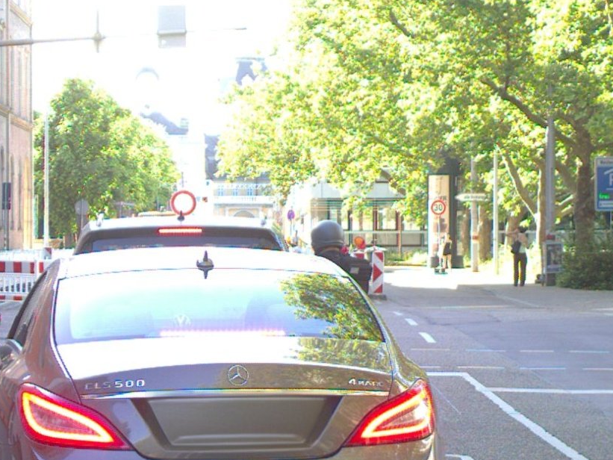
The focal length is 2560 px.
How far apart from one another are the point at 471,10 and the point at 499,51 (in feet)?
4.49

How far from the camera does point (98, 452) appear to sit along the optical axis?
9.66 m

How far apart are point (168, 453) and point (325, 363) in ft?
2.32

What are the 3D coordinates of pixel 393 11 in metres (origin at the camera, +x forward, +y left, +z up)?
(80.04, -2.72, 6.77)

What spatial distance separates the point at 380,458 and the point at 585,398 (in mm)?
14390

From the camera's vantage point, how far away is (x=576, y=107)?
69.2m

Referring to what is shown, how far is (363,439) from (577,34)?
165 feet

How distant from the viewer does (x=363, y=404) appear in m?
9.71

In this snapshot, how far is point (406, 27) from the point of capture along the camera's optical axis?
77093 mm

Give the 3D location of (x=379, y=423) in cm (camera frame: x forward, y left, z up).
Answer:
(976, -28, -73)

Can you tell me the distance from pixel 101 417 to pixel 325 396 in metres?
0.86

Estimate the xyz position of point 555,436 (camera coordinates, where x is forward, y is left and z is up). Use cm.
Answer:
(1933, -188, -155)

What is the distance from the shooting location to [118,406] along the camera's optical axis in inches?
382

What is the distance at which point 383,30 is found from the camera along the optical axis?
77.0 m

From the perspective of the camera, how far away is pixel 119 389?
9.67 m

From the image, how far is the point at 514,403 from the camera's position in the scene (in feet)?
75.1

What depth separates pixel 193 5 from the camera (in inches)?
2048

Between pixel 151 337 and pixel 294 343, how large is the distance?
0.56 m
